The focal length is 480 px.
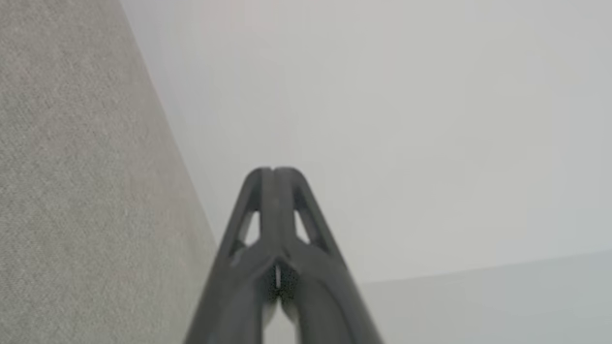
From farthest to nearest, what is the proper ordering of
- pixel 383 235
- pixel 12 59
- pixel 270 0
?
pixel 383 235, pixel 270 0, pixel 12 59

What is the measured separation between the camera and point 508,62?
599 mm

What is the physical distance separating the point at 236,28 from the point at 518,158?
0.438 metres

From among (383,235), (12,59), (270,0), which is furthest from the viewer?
(383,235)

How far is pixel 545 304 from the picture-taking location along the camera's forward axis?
893 millimetres

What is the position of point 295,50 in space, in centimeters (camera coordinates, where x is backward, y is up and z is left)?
(-59.8, 15.6, 1.4)

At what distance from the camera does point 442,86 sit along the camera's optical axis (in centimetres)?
62.6

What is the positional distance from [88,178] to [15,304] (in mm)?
88

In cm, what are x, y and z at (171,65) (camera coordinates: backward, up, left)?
(-61.3, 14.2, 18.0)

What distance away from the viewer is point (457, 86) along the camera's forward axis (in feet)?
2.051

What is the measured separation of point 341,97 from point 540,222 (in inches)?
15.14

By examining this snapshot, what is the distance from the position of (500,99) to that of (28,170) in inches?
22.64

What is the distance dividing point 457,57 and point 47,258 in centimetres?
51.8

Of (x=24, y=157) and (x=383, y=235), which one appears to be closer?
(x=24, y=157)

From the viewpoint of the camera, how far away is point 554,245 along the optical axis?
801 mm

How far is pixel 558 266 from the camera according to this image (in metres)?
0.832

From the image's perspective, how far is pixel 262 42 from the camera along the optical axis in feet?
1.941

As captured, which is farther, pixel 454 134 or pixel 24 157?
pixel 454 134

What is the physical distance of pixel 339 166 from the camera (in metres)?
0.722

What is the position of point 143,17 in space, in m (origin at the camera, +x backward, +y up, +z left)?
(-0.567, 0.194, 0.205)

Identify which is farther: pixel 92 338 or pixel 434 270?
pixel 434 270

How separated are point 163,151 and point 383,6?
12.42 inches

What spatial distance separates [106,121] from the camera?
309 mm
